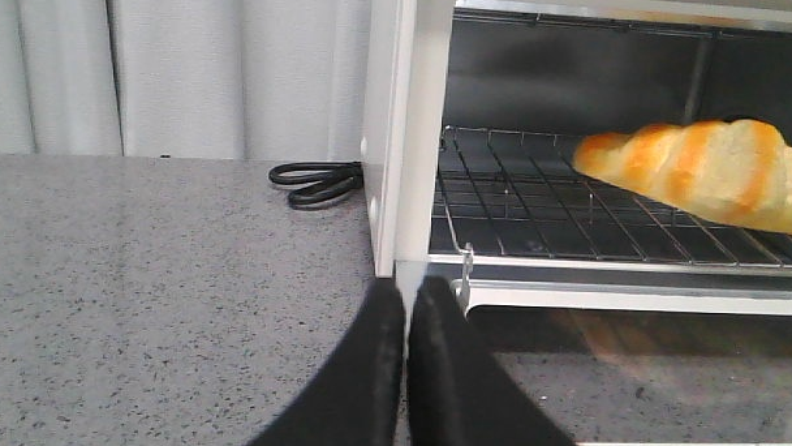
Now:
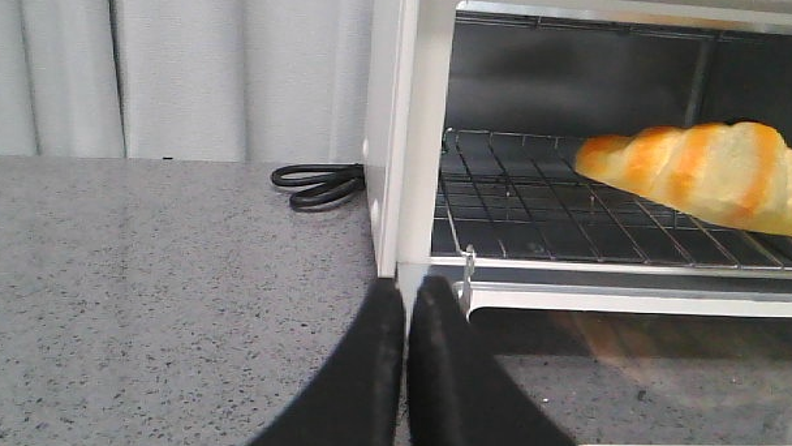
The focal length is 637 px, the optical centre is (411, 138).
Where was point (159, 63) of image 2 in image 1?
[157, 61]
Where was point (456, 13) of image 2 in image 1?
[454, 10]
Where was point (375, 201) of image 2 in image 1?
[373, 199]
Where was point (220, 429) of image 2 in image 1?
[218, 428]
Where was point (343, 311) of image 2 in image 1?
[341, 308]
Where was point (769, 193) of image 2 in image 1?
[768, 191]
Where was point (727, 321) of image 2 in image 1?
[726, 319]
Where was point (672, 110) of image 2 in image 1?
[671, 107]
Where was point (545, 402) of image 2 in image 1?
[543, 400]
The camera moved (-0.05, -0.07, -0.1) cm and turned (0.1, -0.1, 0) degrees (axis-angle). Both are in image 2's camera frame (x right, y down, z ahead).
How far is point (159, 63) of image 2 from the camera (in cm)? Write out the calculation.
Match in image 1: (157, 61)
Lens distortion: small
Without the rotation = (157, 61) rotated by (-0.1, 0.1, 0) degrees = (158, 62)
Shift in x = 158 - 159 = -1 px, too small to triangulate
Depth ≈ 59.9 cm
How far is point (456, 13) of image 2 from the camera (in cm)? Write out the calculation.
Match in image 1: (454, 10)
Lens distortion: small
Without the rotation = (454, 10) rotated by (-0.1, 0.1, 0) degrees = (455, 11)
Shift in y = 11 - 13 = -2 px, too small to triangulate
Depth ≈ 33.1 cm
